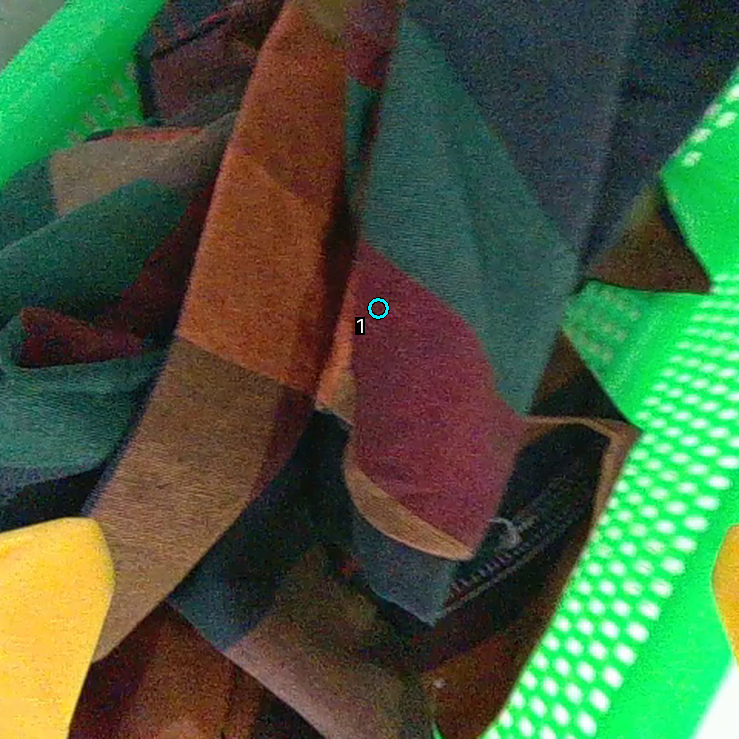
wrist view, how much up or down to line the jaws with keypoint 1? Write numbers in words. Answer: Three centimetres up.
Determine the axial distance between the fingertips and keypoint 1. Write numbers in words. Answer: Four centimetres.
